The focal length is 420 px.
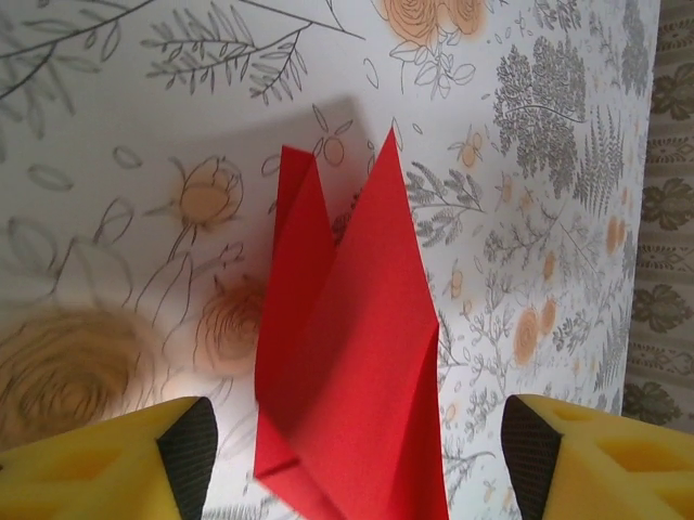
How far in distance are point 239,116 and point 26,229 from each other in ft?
0.185

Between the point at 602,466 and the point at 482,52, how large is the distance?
0.639 ft

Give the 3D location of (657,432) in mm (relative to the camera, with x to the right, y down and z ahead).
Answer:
(52, 29, 70)

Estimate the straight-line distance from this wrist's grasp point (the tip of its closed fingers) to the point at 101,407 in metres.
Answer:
0.059

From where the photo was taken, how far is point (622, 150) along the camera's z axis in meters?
0.421

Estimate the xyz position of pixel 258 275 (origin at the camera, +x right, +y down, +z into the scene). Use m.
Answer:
(-0.027, 0.004, 0.124)

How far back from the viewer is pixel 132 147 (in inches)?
3.76

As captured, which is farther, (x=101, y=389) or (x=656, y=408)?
(x=656, y=408)

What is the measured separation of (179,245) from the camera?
0.106m

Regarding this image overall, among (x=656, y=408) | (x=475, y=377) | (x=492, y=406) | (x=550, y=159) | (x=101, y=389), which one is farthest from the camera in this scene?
(x=656, y=408)

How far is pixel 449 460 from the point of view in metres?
0.221

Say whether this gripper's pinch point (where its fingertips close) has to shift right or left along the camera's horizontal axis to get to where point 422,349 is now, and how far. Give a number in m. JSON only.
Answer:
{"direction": "right", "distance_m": 0.028}

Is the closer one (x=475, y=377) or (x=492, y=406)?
(x=475, y=377)

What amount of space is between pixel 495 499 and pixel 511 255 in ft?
0.528

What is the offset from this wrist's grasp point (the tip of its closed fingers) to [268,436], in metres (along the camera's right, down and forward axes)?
(-0.027, 0.020, 0.037)

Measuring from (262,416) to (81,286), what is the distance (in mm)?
64

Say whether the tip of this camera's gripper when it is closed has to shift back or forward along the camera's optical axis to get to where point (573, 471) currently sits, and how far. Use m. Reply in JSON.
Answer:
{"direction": "back", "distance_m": 0.028}

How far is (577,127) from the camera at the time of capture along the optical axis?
31.4cm

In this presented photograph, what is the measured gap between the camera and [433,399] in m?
0.184

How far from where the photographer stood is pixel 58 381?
3.52 inches

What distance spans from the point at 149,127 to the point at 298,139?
0.146ft

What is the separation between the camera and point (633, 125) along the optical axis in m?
0.445

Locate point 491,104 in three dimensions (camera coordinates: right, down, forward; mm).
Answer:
(72, -80, 215)

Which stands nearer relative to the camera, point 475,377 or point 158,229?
point 158,229

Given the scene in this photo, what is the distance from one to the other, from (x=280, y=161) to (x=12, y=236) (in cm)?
6.7

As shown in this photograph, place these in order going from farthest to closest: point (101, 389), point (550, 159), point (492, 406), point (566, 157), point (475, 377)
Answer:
point (566, 157)
point (550, 159)
point (492, 406)
point (475, 377)
point (101, 389)

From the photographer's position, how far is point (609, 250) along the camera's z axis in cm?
42.3
